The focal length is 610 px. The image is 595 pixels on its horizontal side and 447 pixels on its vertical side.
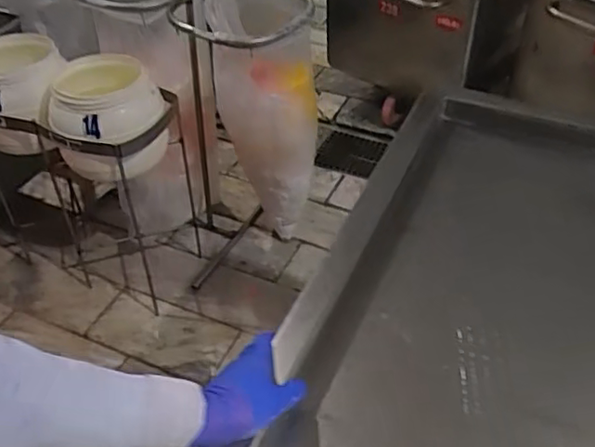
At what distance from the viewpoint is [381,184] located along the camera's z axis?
0.841m

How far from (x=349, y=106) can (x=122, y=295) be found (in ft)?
4.109

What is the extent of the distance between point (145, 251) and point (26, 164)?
48.2 centimetres

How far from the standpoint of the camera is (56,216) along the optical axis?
2.004 meters

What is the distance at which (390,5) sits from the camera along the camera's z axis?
6.875 ft

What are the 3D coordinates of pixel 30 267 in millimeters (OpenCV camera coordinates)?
(-834, 136, 1935)

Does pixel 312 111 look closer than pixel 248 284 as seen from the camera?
Yes

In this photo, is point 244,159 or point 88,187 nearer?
point 244,159

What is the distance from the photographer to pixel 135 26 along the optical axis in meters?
1.581

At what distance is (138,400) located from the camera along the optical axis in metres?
0.505

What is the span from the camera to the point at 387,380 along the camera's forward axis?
0.668 meters

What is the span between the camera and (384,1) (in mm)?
2094

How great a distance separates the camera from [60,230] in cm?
198.3

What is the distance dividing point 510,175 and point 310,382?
505mm

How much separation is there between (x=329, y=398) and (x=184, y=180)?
4.409 ft

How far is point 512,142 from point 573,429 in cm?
50.6

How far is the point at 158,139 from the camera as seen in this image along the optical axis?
59.37 inches

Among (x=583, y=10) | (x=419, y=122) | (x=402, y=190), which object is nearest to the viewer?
(x=402, y=190)

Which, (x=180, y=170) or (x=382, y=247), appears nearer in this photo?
(x=382, y=247)

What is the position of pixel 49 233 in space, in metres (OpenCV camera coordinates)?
(-0.794, 0.032, 1.983)

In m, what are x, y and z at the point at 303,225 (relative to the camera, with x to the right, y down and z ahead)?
(0.021, 0.006, 1.982)

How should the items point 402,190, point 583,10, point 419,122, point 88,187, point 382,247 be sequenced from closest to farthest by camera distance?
point 382,247 < point 402,190 < point 419,122 < point 583,10 < point 88,187

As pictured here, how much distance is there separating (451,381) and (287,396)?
0.199m
